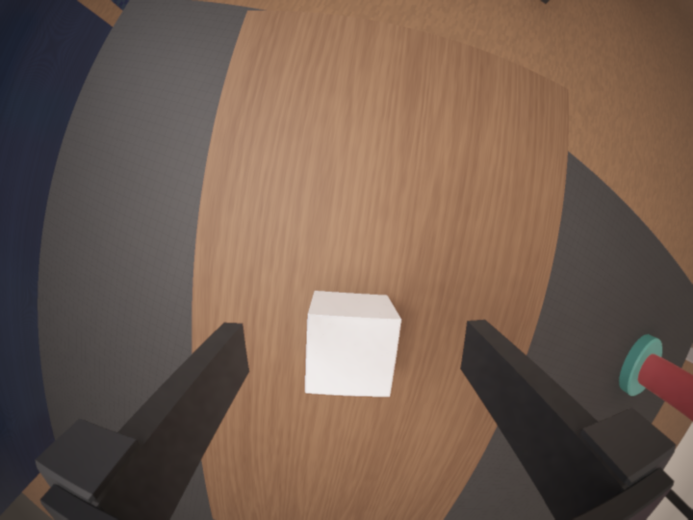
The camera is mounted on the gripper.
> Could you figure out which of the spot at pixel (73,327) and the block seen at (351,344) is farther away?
The spot at pixel (73,327) is the more distant one.
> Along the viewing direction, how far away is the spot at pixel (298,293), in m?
Looks like 0.240 meters.
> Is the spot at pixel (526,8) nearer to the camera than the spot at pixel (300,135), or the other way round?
The spot at pixel (300,135) is nearer the lens.
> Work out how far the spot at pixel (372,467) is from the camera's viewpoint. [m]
It's about 0.273 meters away.
